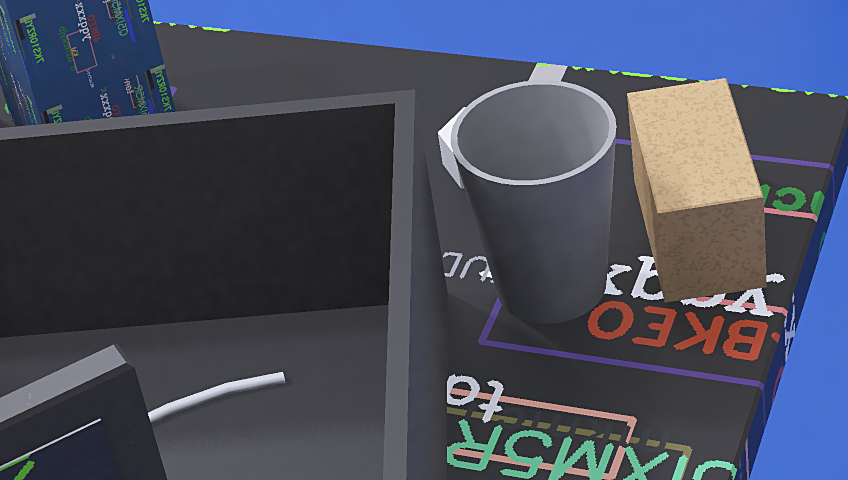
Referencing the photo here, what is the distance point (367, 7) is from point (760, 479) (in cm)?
88.2

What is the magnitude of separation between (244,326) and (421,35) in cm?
160.4

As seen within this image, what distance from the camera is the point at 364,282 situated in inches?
41.32

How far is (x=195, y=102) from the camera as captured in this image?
120.0cm

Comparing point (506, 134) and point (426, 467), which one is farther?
point (506, 134)

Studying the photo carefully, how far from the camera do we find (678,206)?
1005mm

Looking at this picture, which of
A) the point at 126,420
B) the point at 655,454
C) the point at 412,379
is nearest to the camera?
the point at 126,420

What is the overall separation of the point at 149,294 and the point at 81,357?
43mm

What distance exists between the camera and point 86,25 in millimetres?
1085

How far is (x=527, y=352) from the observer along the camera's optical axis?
1.028 m

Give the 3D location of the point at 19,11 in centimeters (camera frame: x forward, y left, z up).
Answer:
(106.3, 18.9, 10.7)

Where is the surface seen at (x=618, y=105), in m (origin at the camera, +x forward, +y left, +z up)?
(1.153, -0.098, 0.068)

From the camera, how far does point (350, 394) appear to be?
1017 millimetres

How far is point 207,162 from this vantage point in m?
1.003

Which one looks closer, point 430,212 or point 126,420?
point 126,420

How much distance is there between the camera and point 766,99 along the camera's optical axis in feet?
3.746

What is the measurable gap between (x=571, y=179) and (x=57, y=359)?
0.261 metres
